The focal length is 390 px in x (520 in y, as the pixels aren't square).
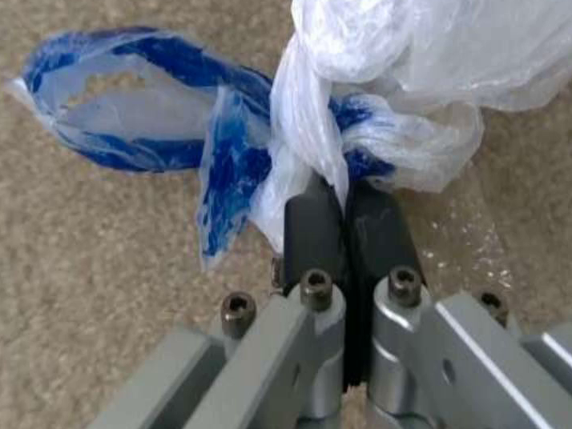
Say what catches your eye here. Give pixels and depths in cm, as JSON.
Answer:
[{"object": "knotted white-and-blue plastic bag", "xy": [395, 59], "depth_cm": 10.5}]

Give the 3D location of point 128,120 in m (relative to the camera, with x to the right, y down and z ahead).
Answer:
(-0.049, -0.022, 0.123)

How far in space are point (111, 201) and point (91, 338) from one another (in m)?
0.039

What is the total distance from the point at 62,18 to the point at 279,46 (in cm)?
8.4

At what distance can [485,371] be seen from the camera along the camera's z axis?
2.63 inches

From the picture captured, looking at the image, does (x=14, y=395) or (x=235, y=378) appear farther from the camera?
(x=14, y=395)

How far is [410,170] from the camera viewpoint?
0.122 m

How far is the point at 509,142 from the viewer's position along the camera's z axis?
13.2 centimetres

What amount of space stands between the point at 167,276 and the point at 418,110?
0.321ft

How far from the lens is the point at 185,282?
5.74 inches

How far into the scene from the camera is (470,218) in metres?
0.134

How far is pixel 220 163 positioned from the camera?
0.126 meters

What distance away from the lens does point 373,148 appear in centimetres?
11.9

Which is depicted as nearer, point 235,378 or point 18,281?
point 235,378

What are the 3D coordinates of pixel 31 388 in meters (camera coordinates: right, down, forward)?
(-0.095, 0.049, 0.151)

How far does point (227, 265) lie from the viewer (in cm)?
14.5

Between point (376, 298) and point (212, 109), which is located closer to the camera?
point (376, 298)

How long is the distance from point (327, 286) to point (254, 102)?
58 millimetres
